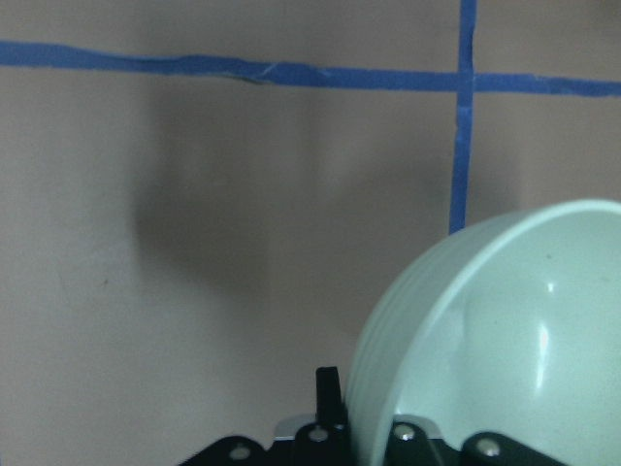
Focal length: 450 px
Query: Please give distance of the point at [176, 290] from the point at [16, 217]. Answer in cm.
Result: 7.5cm
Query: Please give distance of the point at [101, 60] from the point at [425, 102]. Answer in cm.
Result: 15.8cm
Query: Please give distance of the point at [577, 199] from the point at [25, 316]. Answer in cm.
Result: 30.9cm
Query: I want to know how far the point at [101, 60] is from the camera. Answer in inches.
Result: 7.7in
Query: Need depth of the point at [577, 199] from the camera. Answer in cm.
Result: 27.8cm
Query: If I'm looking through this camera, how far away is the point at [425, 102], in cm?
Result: 24.0cm
